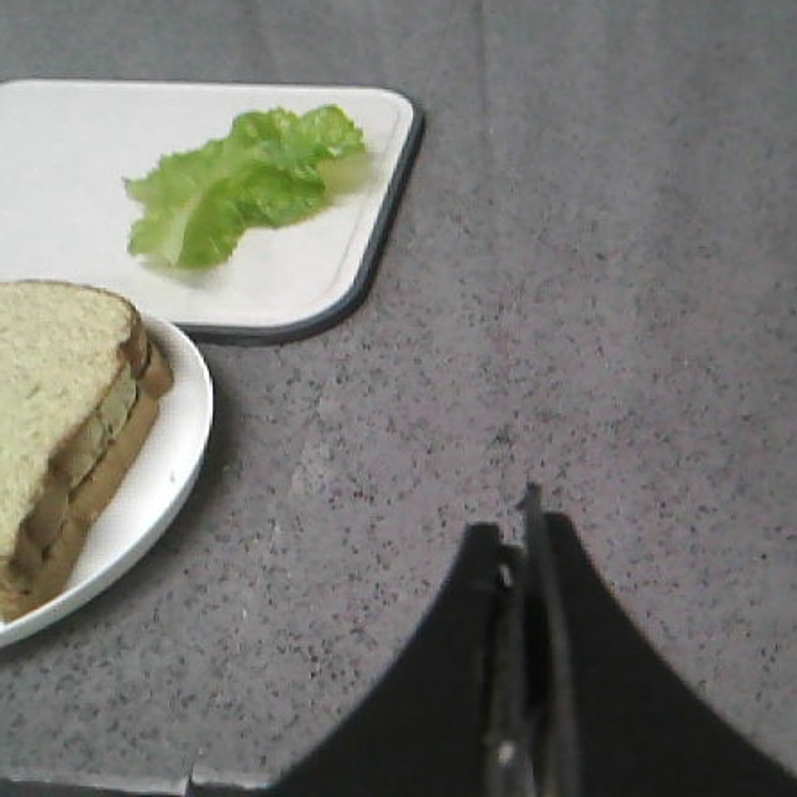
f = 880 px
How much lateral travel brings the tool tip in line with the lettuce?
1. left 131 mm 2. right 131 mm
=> 1
